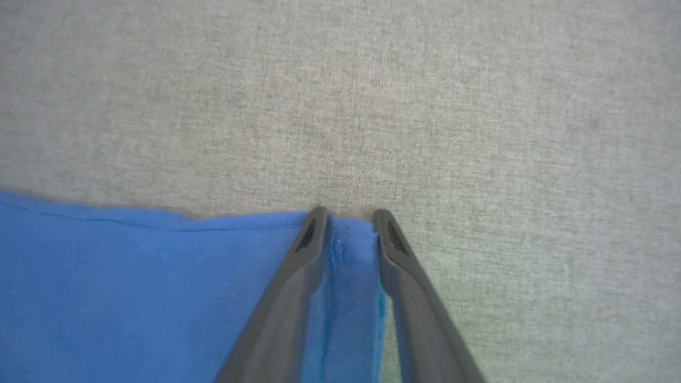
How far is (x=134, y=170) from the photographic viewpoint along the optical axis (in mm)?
94

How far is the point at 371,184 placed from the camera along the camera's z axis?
97 millimetres

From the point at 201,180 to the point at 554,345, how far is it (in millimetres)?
143

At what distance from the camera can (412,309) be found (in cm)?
6.1

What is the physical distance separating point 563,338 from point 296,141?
0.402ft

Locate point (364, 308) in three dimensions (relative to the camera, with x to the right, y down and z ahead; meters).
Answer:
(0.008, 0.040, 0.090)

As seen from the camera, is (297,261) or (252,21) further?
(252,21)

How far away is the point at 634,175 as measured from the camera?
0.100 meters

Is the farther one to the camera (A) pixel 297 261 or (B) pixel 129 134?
(B) pixel 129 134

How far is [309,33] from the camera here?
102 millimetres

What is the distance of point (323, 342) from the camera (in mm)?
89

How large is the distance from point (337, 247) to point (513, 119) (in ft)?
0.272

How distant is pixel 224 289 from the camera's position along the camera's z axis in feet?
0.293

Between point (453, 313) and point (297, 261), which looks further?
point (453, 313)

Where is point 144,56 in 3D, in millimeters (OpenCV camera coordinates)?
(-76, -52, 98)

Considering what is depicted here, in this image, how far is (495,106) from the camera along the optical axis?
0.331 feet

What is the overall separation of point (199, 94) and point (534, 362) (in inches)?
6.24

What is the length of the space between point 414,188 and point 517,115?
50 mm

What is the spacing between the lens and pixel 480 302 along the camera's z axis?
9.5 cm

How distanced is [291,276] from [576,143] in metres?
0.116

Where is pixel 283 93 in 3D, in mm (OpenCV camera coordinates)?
(-22, -36, 99)
